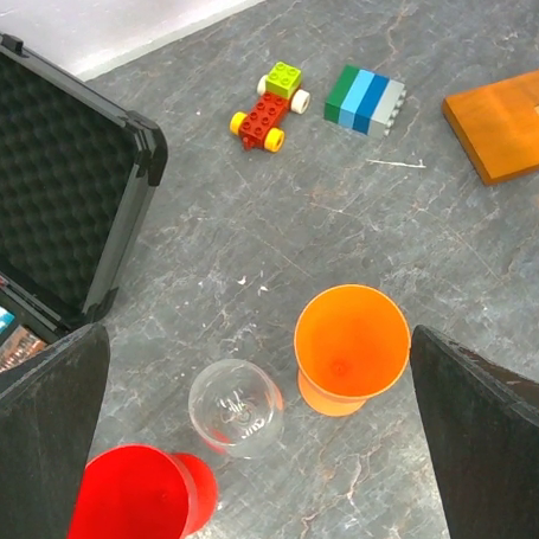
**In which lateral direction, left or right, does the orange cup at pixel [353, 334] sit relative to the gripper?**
Right.

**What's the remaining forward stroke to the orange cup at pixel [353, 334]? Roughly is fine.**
16 cm.

